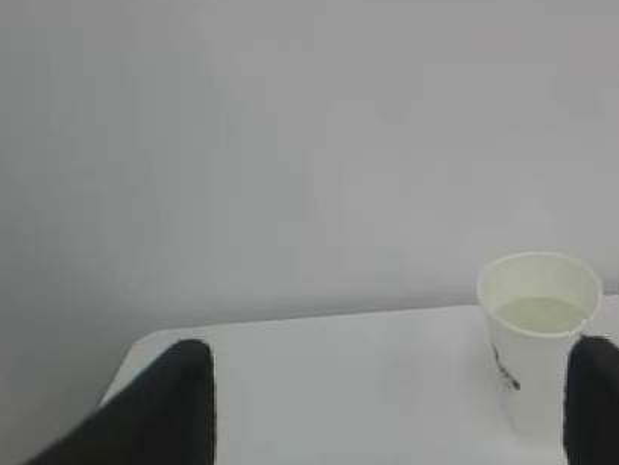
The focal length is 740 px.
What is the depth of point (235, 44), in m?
0.560
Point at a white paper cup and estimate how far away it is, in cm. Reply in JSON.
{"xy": [531, 357], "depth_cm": 46.3}
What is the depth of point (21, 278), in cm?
66.6
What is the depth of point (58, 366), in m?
0.712
